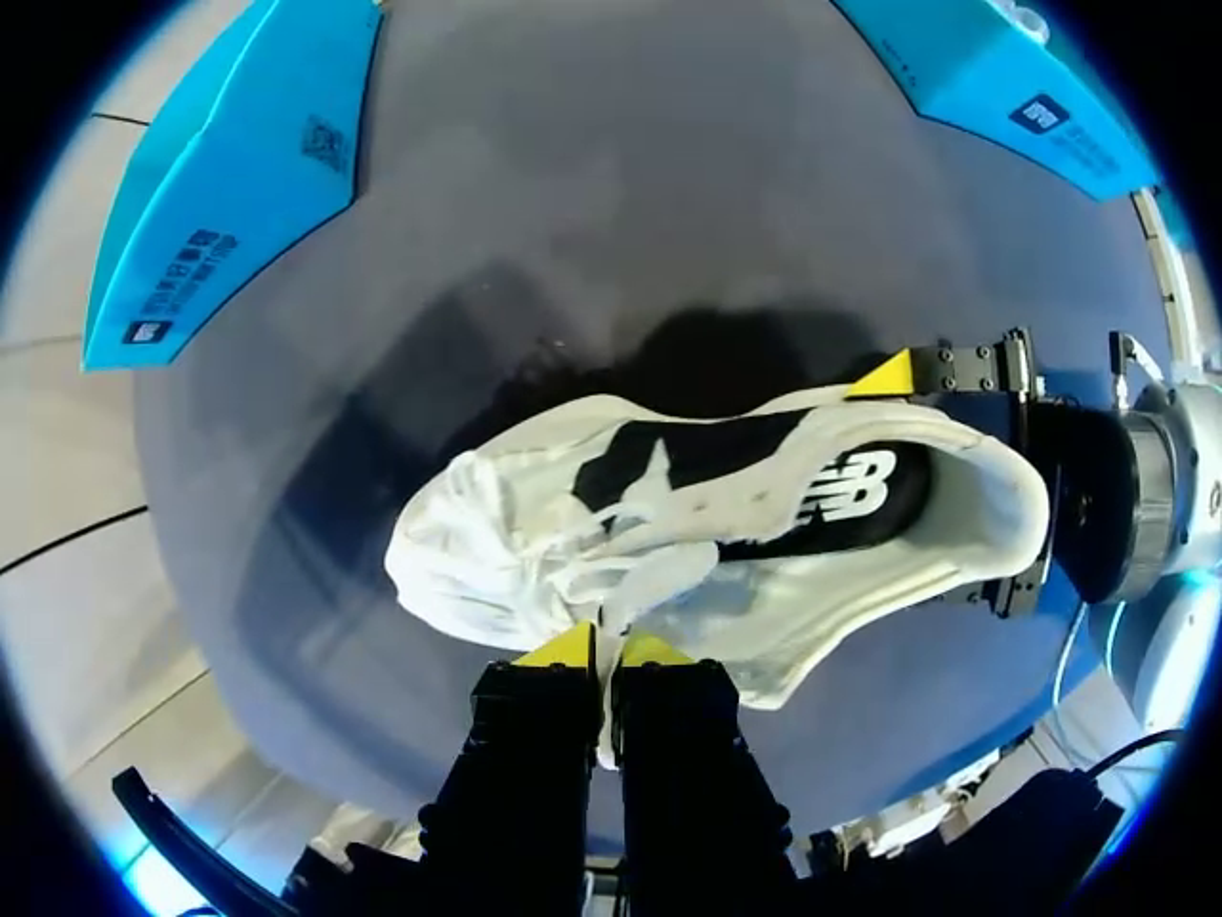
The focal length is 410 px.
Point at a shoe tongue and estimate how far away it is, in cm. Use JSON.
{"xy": [669, 572], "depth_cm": 10.8}
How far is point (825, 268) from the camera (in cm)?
17.3
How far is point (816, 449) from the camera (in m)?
0.10
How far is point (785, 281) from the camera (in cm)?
17.8
